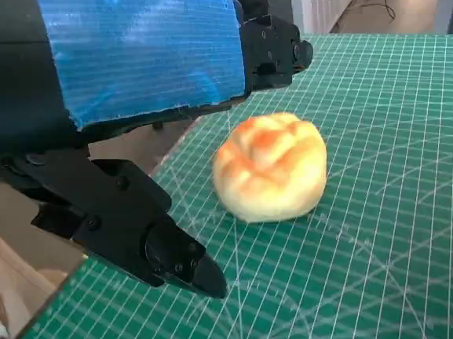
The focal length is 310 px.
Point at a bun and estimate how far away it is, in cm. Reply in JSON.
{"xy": [270, 166], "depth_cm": 18.6}
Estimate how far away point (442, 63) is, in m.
0.293
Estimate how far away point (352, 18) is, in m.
2.016
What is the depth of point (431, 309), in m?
0.151
